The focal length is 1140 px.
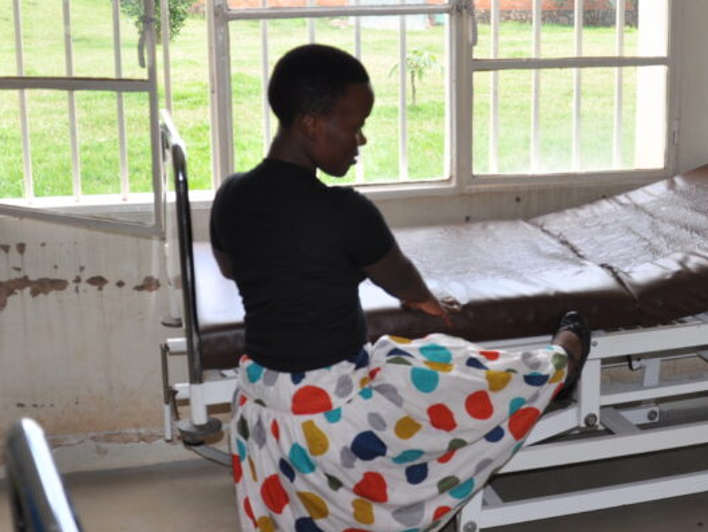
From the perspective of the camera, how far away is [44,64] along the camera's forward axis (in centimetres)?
366

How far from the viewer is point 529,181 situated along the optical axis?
168 inches

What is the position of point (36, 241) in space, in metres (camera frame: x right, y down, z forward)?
(-1.09, -0.09, 4.00)

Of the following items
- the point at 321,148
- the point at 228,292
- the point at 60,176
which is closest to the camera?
the point at 321,148

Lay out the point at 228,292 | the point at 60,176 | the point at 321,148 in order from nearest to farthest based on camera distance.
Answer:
the point at 321,148 < the point at 228,292 < the point at 60,176

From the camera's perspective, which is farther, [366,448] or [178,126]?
[178,126]

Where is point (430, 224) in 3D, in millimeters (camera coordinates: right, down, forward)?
(286, -155, 4234)

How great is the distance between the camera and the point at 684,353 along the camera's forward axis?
4196mm

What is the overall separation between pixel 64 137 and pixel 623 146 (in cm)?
210

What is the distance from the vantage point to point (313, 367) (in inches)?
104

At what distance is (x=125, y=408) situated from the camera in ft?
13.7

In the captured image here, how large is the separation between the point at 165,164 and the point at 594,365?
1583 mm

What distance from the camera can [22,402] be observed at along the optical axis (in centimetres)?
410

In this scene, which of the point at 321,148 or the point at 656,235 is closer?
the point at 321,148

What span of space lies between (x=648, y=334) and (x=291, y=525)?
1.18 m

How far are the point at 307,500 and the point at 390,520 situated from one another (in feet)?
0.67

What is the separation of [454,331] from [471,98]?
1306mm

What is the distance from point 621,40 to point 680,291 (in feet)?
4.67

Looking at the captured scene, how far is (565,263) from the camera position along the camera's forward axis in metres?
3.48

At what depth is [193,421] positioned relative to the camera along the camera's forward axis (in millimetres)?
3040

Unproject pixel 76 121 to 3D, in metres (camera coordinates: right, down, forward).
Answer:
(-0.90, -0.47, 3.76)

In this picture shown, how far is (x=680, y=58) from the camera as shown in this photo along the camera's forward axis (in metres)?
4.23

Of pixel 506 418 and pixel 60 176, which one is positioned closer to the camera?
pixel 506 418
